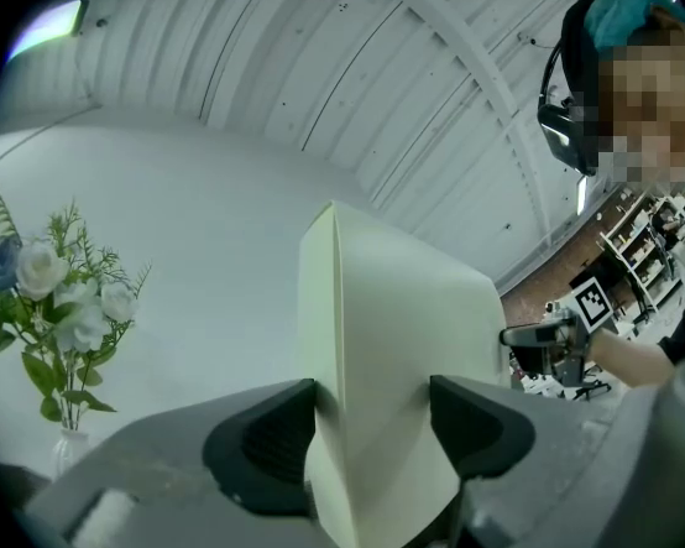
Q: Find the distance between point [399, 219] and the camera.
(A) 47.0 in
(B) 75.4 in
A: (B) 75.4 in
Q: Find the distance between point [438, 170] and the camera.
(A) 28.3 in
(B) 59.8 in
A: (B) 59.8 in
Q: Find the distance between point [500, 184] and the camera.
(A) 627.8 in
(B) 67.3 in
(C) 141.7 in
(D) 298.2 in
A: (B) 67.3 in
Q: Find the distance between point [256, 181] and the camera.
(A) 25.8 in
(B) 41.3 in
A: (A) 25.8 in
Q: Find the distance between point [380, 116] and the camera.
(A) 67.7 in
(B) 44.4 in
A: (B) 44.4 in
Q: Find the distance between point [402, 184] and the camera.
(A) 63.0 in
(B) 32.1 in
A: (A) 63.0 in
